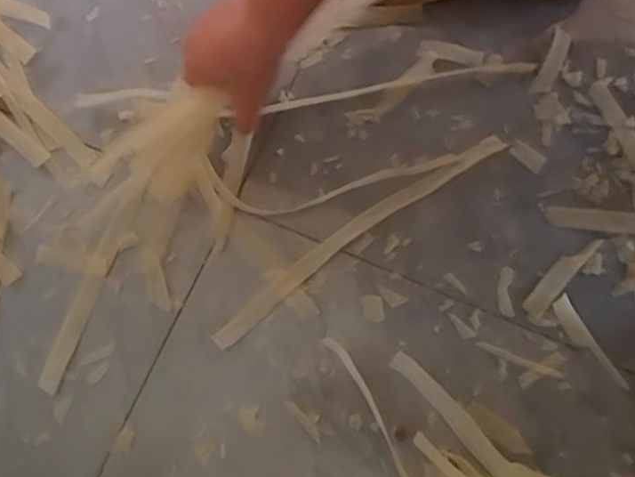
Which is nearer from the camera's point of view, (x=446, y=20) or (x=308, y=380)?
(x=308, y=380)

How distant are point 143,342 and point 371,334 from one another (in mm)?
190

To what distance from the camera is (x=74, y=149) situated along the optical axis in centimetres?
56.4

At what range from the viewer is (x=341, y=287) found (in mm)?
530

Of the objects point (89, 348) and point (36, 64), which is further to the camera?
point (36, 64)

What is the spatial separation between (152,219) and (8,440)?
0.215m

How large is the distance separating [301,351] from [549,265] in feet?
0.724

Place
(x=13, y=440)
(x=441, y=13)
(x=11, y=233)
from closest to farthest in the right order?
(x=13, y=440), (x=11, y=233), (x=441, y=13)

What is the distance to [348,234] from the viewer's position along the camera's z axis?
0.541 meters

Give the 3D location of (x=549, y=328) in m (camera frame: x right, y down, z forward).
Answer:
(0.189, 0.074, 0.520)

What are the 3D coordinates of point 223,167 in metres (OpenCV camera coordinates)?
(-0.085, -0.064, 0.565)

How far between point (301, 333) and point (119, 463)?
0.179 meters

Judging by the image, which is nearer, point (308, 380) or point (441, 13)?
point (308, 380)

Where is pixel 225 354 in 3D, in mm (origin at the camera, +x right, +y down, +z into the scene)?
(-76, 96, 513)

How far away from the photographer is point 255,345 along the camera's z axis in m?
0.516

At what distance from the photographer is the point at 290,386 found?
50.9 cm

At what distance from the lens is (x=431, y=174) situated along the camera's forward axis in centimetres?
55.8

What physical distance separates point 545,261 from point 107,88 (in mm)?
425

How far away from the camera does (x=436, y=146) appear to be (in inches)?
22.35

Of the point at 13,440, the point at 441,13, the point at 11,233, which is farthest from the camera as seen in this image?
the point at 441,13

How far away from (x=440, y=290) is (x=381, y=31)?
252mm

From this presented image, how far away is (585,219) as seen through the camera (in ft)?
1.773

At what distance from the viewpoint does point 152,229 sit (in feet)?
1.787
